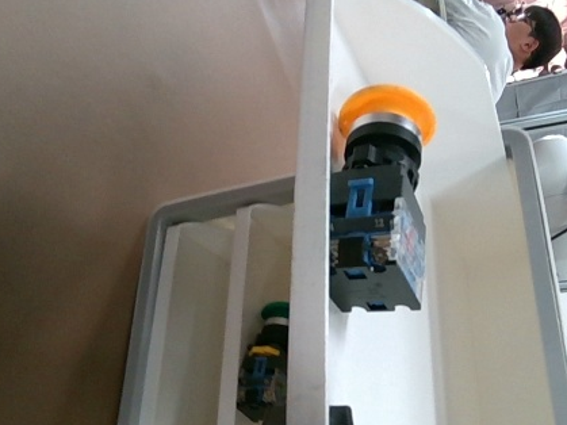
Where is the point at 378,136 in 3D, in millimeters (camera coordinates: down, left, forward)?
(-29, -36, 196)

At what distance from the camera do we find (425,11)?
251 mm

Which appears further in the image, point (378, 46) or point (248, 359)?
point (248, 359)

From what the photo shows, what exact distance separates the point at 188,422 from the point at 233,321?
0.082 metres

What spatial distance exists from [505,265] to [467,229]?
36 mm

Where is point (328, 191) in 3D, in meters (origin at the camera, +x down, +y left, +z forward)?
(-0.007, -0.015, 0.169)

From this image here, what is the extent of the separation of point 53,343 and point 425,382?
0.730 ft

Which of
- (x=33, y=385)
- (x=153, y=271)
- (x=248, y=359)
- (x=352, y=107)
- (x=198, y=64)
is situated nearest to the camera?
(x=352, y=107)

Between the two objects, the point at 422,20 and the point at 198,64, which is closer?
the point at 422,20

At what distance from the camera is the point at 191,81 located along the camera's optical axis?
0.515 meters

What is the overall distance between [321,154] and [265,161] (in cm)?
46.6

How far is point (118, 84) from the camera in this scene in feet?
1.385

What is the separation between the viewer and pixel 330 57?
0.646ft

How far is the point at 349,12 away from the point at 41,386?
0.879 feet

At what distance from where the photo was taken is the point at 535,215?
0.943ft

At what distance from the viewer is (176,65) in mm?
499

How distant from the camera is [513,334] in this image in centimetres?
27.5

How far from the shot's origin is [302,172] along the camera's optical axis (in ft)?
0.574

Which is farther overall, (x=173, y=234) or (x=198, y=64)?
(x=198, y=64)

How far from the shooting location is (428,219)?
1.090 feet

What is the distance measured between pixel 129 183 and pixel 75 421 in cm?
17.3

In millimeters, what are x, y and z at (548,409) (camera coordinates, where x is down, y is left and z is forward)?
(99, -133, 245)

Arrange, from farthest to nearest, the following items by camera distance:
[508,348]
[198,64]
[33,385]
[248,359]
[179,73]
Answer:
[198,64] > [179,73] > [248,359] > [33,385] > [508,348]
